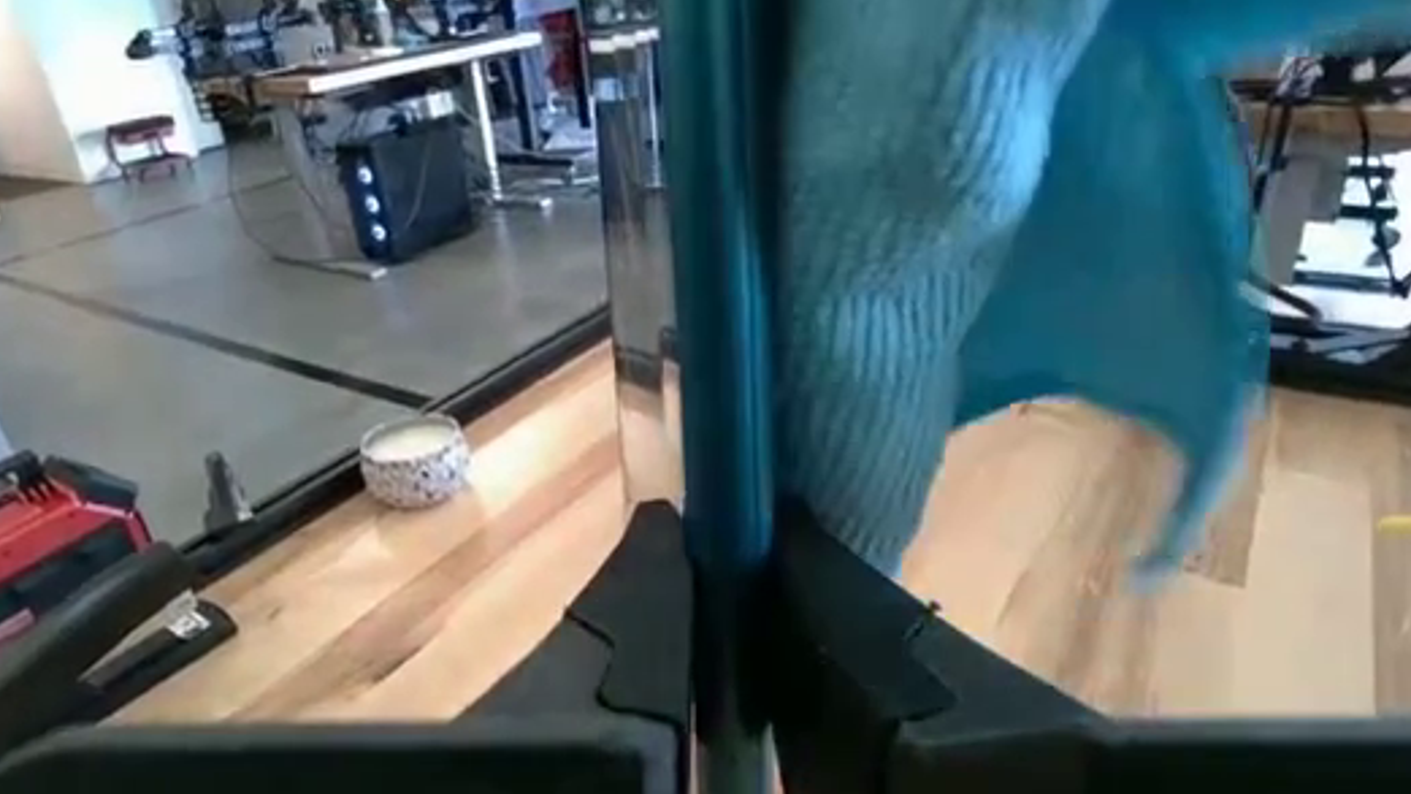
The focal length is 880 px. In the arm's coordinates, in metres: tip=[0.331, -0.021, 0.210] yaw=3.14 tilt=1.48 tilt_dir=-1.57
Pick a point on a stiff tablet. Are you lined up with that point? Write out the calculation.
Stiff tablet: pixel (716, 231)
Going straight down, the gripper lands at: (729, 554)
Gap right in the picture ≈ -0.002 m
Gap up in the picture ≈ -0.010 m, ignoring height (the point only appears above the landing spot because of the viewpoint)
Picture right, in the arm's axes = (cos(yaw), sin(yaw)) = (cos(3.14), sin(3.14)) = (-1.000, 0.002)
Picture up, in the arm's axes = (-sin(yaw), cos(yaw)) = (-0.002, -1.000)
Move = gap right * picture right + gap up * picture up = -0.002 * (-1.000, 0.002) + (-0.010) * (-0.002, -1.000) = (0.002, 0.010) m
Goal = tip + move = (0.331, -0.021) + (0.002, 0.010) = (0.333, -0.011) m
Length of the move = sqrt(0.002^2 + 0.010^2) = 0.010 m
Lined up (within 0.02 m)? 0.010 < 0.02, so yes
